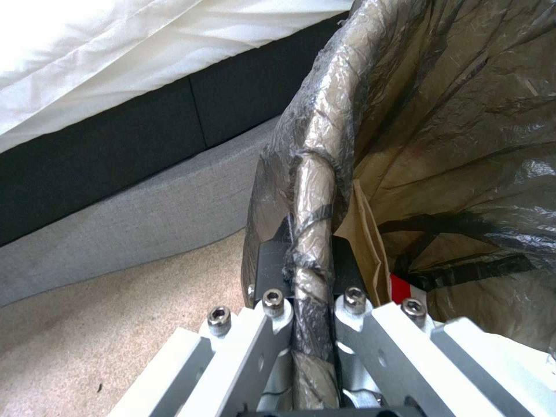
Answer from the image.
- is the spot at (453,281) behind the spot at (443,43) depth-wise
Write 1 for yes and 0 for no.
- 1
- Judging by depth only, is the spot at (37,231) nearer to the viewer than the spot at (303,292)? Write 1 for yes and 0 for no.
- 0
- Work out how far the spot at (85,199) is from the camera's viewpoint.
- roughly 0.563 m
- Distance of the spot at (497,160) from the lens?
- roughly 0.199 m
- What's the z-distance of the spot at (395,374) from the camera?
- roughly 0.077 m
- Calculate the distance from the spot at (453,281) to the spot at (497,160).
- roughly 0.092 m
